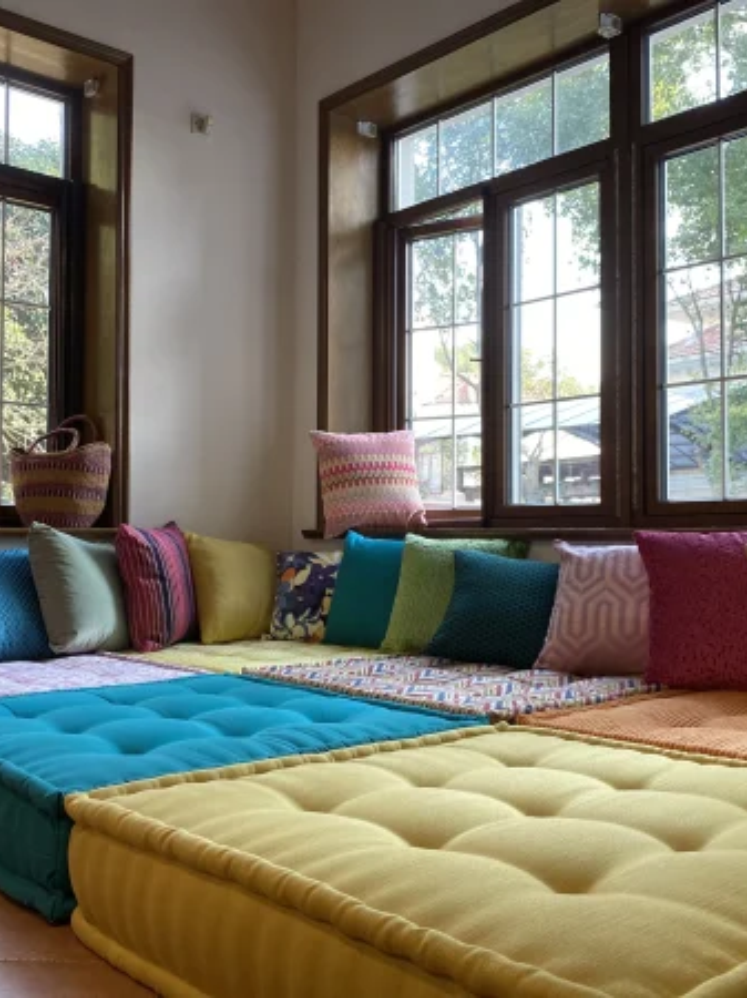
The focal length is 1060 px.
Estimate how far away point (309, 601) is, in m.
3.939
